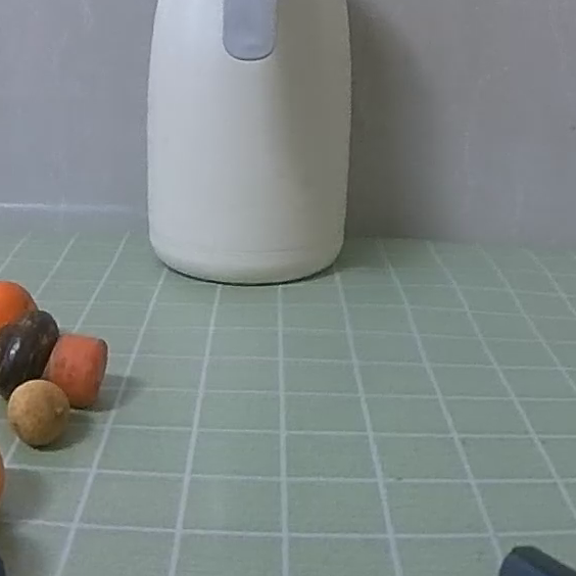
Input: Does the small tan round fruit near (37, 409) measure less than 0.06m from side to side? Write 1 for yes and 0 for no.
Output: 1
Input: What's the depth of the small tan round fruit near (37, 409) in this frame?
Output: Around 29.1cm.
